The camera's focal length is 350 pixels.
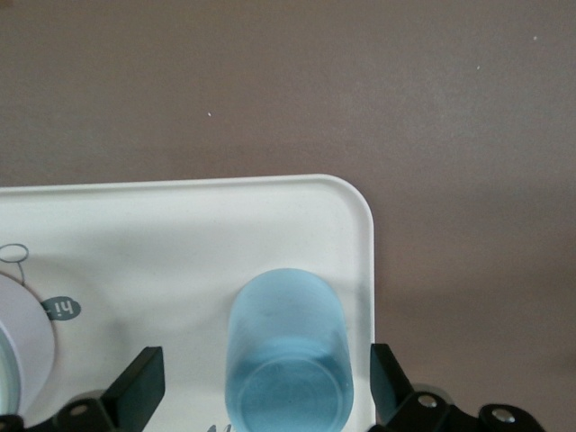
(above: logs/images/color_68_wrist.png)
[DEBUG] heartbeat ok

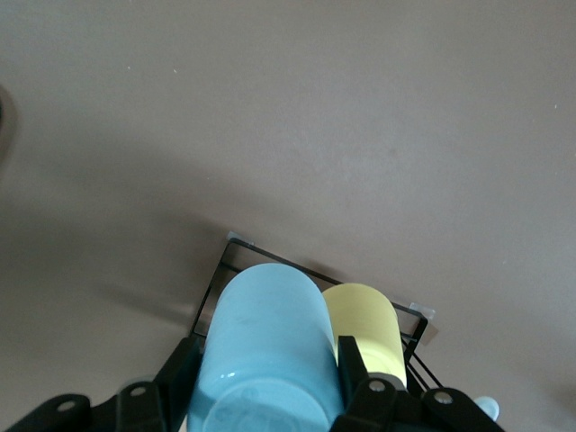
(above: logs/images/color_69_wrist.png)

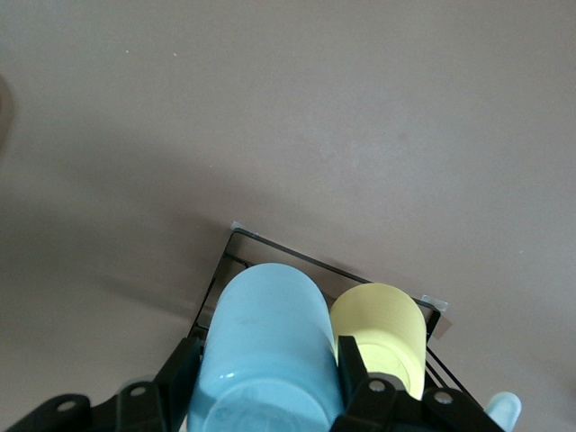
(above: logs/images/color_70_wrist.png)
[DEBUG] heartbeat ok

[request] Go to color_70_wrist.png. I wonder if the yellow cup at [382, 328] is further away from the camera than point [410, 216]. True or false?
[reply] false
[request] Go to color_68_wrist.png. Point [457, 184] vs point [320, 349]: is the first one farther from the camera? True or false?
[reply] true
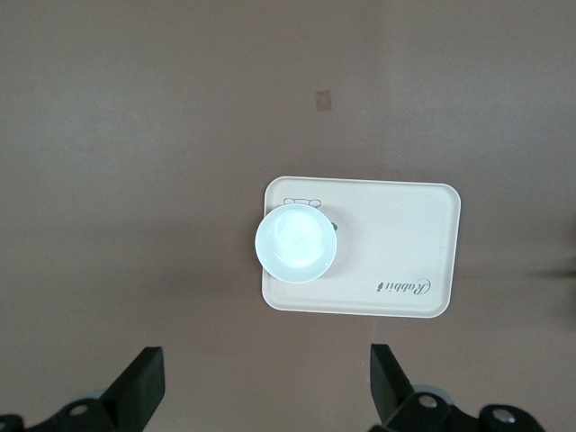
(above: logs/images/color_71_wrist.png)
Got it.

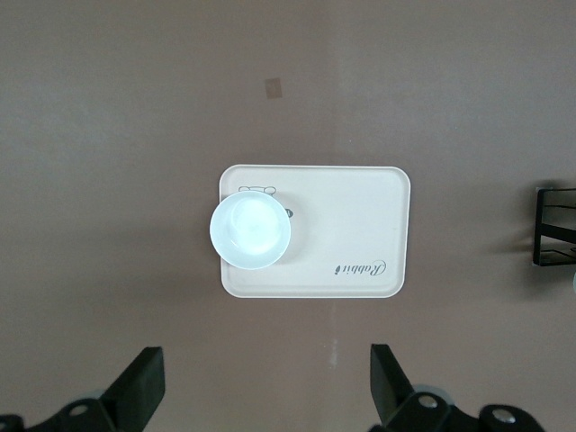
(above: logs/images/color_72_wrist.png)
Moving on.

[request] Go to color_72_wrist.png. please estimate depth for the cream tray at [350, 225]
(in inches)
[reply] 22.6 in
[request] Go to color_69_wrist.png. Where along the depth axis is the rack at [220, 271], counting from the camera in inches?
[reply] 13.8 in
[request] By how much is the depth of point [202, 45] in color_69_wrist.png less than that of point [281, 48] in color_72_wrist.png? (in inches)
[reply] 8.4 in
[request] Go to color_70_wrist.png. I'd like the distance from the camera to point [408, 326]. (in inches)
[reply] 9.1 in
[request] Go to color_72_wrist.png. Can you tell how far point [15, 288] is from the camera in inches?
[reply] 22.6 in
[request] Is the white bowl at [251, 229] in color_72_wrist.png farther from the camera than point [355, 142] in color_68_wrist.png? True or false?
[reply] true
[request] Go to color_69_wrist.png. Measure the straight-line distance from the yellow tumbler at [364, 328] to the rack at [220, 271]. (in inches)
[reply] 6.7 in
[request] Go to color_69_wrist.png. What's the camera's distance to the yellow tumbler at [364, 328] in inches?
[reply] 9.2 in
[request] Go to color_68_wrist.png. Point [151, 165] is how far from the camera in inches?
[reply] 8.4 in
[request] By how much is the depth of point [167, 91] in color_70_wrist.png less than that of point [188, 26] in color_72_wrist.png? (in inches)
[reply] 8.3 in
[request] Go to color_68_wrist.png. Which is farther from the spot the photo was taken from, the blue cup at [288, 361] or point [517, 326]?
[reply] point [517, 326]
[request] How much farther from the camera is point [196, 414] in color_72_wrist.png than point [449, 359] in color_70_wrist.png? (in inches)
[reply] 9.3 in
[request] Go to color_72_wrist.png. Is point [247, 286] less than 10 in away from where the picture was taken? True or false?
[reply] false
